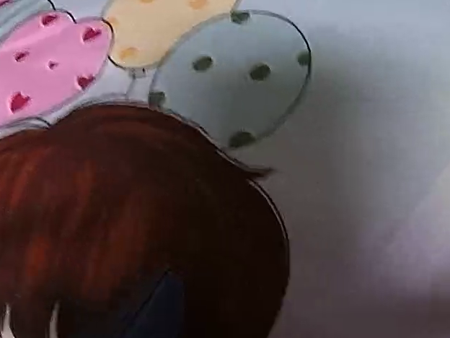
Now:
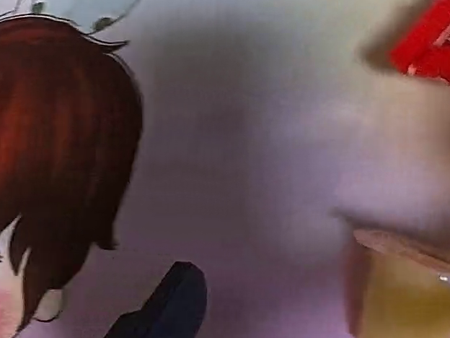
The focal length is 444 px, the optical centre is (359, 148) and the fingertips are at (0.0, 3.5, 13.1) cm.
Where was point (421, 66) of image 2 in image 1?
out of view
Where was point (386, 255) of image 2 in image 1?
out of view
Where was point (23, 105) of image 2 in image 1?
[137, 224]
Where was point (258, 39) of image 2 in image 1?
[425, 189]
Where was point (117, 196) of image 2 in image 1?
out of view
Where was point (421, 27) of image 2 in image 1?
out of view
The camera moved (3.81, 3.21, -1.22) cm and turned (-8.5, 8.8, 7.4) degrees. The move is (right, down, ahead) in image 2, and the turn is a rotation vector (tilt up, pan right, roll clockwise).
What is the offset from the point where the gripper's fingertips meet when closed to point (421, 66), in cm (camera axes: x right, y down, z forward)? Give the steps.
In image 1: out of view, so can't triangulate
Depth by eye ≈ 14.6 cm
Right of the camera = (x - centre x) · depth / focal length = (421 - 359) · 14.6 / 444 = 2.0 cm
Down from the camera = (y - centre y) · depth / focal length = (66 - 148) · 14.6 / 444 = -2.7 cm
From the fingertips = (right, down, depth) - fingertips = (2.0, -2.7, 14.6) - (0.0, 3.5, 13.1) = (2.0, -6.2, 1.5) cm
Is that point where the fingertips would close? no
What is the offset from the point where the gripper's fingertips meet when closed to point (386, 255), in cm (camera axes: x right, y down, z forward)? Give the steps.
In image 1: out of view, so can't triangulate
Depth by eye ≈ 13.1 cm
Right of the camera = (x - centre x) · depth / focal length = (386 - 359) · 13.1 / 444 = 0.8 cm
Down from the camera = (y - centre y) · depth / focal length = (255 - 148) · 13.1 / 444 = 3.2 cm
From the fingertips = (right, down, depth) - fingertips = (0.8, 3.2, 13.1) - (0.0, 3.5, 13.1) = (0.8, -0.3, 0.0) cm
Is that point where the fingertips would close? yes
